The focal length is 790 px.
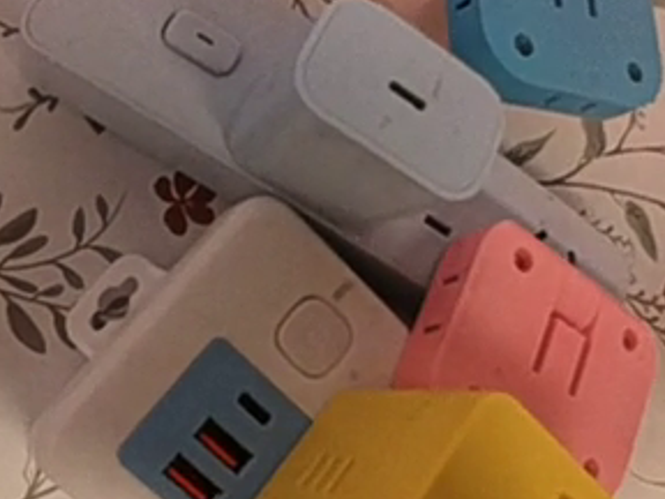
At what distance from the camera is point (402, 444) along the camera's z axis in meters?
0.126

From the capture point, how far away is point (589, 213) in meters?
0.250

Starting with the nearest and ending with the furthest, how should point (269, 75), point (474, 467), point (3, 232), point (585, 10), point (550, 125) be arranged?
point (474, 467) → point (269, 75) → point (3, 232) → point (585, 10) → point (550, 125)

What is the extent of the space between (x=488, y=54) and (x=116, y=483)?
0.130 m

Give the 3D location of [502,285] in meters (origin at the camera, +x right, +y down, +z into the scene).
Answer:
(0.038, 0.008, 0.175)

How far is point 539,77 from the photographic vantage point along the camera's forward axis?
7.45 inches

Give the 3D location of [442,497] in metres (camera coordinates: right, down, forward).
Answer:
(0.017, 0.037, 0.112)

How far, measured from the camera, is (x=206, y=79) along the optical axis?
0.562ft

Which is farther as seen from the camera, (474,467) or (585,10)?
(585,10)

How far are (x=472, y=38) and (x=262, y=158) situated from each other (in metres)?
0.065

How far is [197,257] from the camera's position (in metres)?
0.165

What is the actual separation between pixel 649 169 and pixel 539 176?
5.4cm

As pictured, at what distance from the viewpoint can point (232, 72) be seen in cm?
17.3

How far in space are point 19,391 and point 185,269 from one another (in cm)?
5.1

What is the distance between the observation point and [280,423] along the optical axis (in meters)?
0.164

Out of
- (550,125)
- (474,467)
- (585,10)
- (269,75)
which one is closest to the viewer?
(474,467)

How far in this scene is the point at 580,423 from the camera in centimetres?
17.9

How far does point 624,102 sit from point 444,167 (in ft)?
0.281

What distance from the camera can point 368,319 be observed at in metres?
0.176

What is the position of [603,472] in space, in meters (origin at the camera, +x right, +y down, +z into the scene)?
(0.067, 0.054, 0.180)

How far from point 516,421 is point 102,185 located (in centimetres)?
11.6

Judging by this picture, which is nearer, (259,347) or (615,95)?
(259,347)

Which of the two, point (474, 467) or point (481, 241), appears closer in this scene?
point (474, 467)
